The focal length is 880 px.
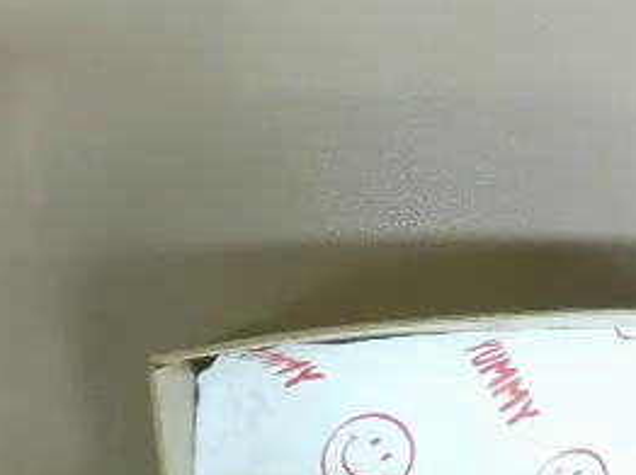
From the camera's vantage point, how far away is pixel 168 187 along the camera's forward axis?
14.8cm

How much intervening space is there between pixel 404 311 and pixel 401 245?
0.040 ft

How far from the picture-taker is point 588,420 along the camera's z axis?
169 mm

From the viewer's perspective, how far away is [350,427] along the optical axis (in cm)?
15.8

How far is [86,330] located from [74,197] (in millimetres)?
24

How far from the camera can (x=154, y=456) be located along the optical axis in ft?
0.511

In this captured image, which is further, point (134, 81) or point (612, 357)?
point (612, 357)

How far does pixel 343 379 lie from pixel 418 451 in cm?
2.2

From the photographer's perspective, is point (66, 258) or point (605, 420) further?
point (605, 420)

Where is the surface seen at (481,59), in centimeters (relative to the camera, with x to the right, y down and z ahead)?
(3.0, -3.3, 15.8)

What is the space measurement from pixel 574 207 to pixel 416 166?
0.034m

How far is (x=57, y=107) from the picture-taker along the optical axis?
0.464 ft

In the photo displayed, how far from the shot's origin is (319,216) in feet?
0.510

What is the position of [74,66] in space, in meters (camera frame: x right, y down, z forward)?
(-0.040, -0.029, 0.141)

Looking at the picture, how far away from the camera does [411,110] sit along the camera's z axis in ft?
0.512

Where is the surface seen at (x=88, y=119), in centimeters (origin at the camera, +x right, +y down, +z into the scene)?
(-3.8, -2.0, 14.3)

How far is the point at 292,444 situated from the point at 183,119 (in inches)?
2.41

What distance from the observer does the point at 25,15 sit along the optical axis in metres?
0.138

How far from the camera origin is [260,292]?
0.155m

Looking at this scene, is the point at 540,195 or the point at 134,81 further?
the point at 540,195

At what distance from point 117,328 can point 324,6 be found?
6.7cm
